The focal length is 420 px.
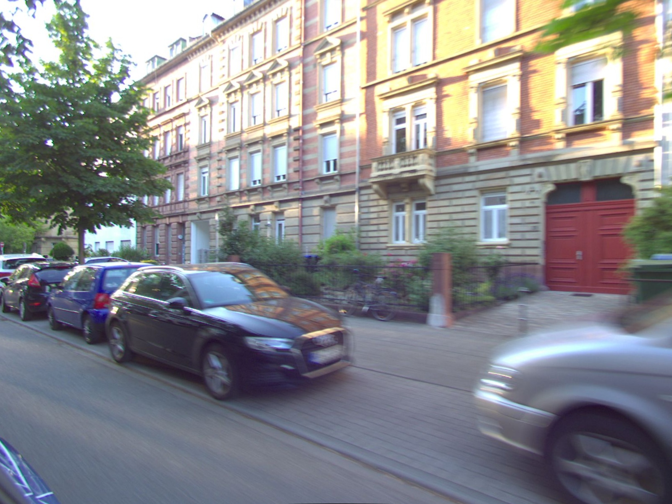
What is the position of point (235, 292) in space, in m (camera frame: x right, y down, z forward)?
(-1.58, 0.62, 6.63)

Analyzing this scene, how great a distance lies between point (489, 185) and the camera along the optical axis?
1498cm

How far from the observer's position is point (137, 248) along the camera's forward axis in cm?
3479

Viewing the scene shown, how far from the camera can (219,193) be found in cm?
2670

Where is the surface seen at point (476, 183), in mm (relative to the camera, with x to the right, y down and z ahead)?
(5164, -2467, 15359)

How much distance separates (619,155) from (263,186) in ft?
55.5

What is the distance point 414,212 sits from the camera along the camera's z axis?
57.2ft

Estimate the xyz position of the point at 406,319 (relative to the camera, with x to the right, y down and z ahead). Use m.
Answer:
(1.57, 1.46, 9.30)

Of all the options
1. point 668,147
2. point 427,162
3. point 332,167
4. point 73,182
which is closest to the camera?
point 668,147

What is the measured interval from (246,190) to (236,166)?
90.7 inches

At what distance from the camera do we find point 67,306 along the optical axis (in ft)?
26.9

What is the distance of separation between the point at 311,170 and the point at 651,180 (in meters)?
14.1

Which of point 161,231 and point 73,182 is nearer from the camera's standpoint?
point 73,182

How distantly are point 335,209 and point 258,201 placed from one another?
562cm

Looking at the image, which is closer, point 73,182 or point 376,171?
point 73,182

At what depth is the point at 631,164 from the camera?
39.8 ft

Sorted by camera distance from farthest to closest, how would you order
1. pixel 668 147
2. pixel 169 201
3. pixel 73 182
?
pixel 169 201, pixel 73 182, pixel 668 147

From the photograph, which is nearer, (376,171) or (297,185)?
(376,171)

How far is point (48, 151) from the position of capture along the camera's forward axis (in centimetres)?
1251

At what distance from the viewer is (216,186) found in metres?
26.7

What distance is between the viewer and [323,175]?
21.0 m

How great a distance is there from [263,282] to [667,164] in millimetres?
12067

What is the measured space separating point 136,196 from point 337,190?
8.97m
